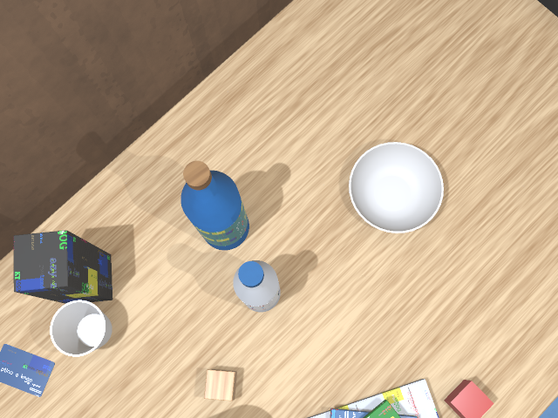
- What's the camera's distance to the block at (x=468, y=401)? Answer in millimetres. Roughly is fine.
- 903mm
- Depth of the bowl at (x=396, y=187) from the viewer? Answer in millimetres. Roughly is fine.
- 1016mm
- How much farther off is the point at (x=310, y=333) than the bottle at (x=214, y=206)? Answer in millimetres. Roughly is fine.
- 180mm
